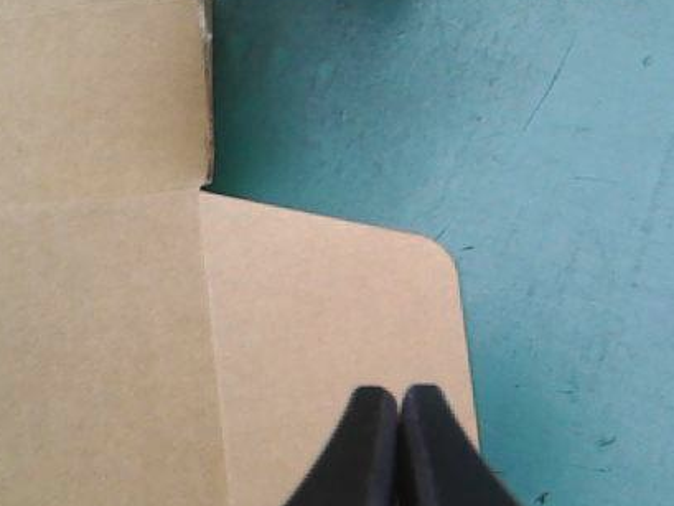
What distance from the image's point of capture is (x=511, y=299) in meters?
0.326

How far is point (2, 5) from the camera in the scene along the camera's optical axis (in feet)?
1.239

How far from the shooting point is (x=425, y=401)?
0.370 feet

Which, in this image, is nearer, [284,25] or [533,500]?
[533,500]

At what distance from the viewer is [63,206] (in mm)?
356

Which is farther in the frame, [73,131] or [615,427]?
[73,131]

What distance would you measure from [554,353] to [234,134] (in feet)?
0.534

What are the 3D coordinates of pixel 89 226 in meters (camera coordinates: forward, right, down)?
(0.352, -0.104, -0.011)

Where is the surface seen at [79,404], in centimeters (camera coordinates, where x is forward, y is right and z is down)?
(34.1, -10.4, 6.2)

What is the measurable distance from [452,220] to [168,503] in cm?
16.0

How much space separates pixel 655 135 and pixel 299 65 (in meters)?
0.152

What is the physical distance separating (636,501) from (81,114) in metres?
0.279

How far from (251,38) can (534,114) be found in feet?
0.419

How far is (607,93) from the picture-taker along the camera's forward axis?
1.082 feet

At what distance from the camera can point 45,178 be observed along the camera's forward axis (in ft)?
1.181

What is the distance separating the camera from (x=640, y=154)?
1.066 ft

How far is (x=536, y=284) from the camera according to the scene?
0.325 meters

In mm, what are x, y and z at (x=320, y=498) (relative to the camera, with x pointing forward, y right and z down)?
(88, -2, 26)

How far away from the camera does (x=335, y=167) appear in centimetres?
34.5

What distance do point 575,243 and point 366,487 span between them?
25.4 centimetres
